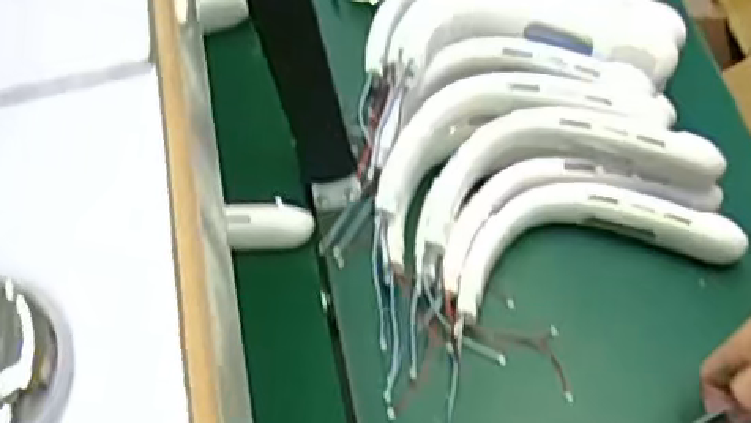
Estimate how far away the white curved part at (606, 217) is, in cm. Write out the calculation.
Edge pixels: (447, 294), (743, 231)
Physical size ≈ 24.2 cm
Size in the image = √((743 − 447)² + (294 − 231)²) = 303 px
Focal length ≈ 880 px
Depth = focal length × physical size ÷ size in the image = 880 × 24.2 ÷ 303 = 70.3 cm
